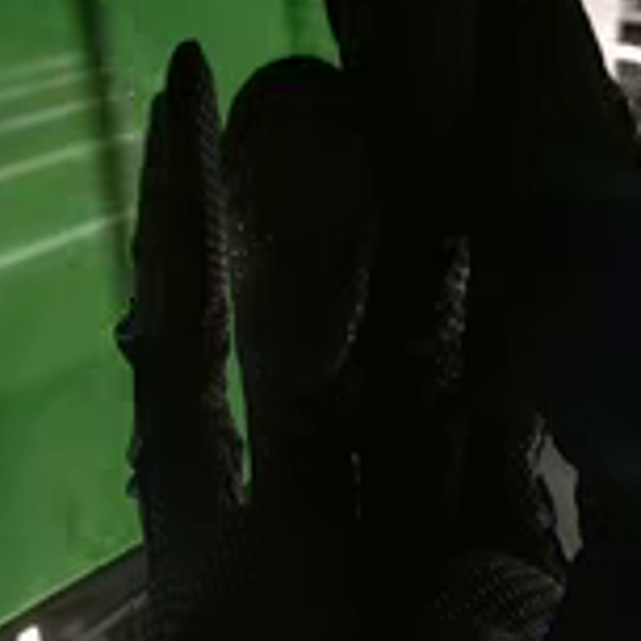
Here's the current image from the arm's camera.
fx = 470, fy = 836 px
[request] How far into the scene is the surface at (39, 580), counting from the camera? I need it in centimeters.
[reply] 130.3
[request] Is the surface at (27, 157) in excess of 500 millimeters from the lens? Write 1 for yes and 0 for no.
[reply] 1
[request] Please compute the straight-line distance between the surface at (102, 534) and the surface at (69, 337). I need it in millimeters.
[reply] 343
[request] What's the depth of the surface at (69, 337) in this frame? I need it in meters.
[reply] 1.203
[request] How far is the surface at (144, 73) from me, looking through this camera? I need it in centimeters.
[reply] 111.7
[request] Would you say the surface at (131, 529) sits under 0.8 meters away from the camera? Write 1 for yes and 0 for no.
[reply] 0
